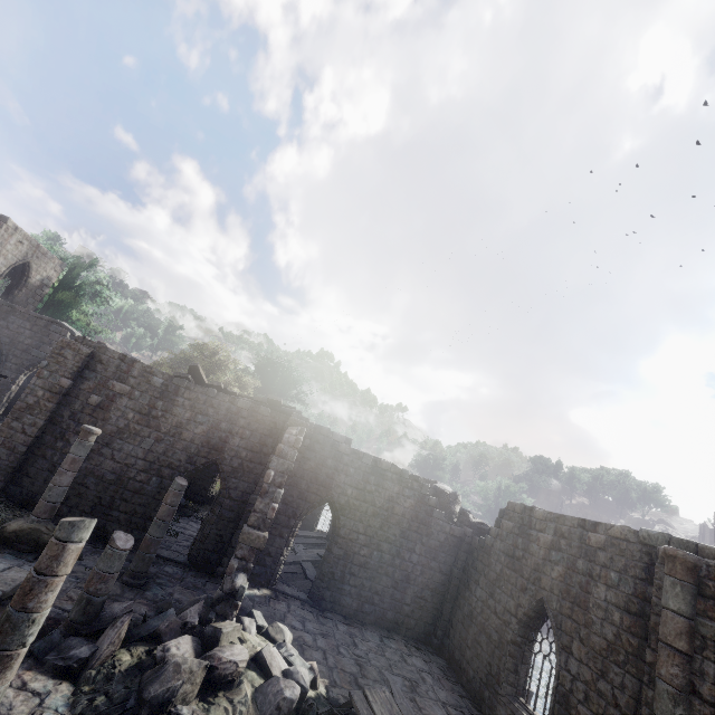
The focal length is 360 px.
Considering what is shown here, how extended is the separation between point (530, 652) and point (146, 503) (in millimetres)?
15057

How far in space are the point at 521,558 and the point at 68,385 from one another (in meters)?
18.9

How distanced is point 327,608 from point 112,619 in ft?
29.9

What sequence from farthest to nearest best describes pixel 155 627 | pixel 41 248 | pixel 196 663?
pixel 41 248 > pixel 155 627 > pixel 196 663

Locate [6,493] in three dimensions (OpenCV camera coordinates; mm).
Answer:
(-13583, 5247, 13820)

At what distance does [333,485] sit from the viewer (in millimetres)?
16172

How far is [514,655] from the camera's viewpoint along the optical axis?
11719 millimetres

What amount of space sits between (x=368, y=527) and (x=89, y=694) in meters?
10.9

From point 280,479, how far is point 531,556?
30.1ft

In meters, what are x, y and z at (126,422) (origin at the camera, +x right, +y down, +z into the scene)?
(-9.76, 2.77, 15.12)

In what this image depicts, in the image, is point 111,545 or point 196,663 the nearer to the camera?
point 196,663

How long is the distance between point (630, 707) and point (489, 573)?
20.6 feet

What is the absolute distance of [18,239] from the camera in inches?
885

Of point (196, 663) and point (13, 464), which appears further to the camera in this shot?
point (13, 464)

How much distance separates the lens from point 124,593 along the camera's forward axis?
10797mm

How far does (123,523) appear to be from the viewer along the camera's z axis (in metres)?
14.3

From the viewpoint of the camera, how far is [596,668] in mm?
9188

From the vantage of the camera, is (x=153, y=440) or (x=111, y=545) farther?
(x=153, y=440)

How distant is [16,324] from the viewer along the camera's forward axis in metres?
21.1

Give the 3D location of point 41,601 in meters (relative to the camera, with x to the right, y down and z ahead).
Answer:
(-4.89, 3.78, 5.54)

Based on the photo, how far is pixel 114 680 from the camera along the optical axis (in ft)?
23.4

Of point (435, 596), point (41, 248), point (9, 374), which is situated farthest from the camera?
point (41, 248)

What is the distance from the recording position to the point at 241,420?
16094 millimetres
